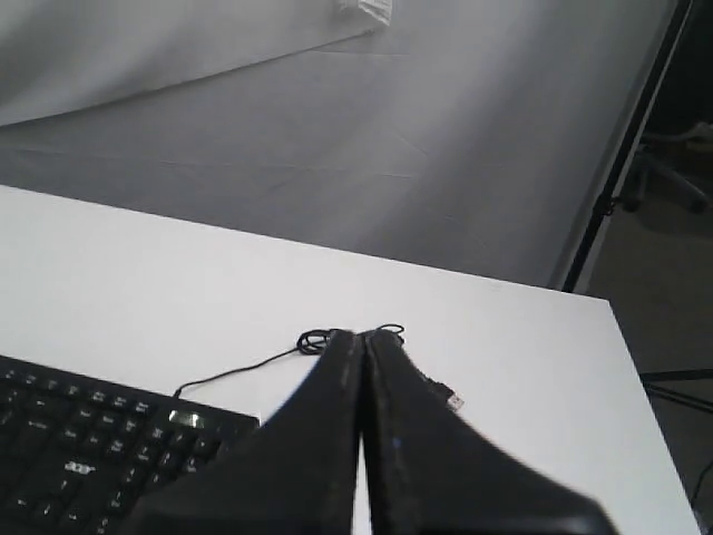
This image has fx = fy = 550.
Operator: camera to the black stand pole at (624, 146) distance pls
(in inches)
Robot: Close to 40.6 in.
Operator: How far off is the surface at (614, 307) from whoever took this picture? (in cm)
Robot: Estimated at 177.6 cm.
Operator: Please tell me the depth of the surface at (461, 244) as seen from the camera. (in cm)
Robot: The depth is 120.6 cm.
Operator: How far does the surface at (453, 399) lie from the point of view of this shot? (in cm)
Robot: 53.6 cm or so.
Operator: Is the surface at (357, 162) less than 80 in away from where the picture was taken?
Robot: yes
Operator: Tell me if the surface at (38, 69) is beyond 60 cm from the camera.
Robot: yes
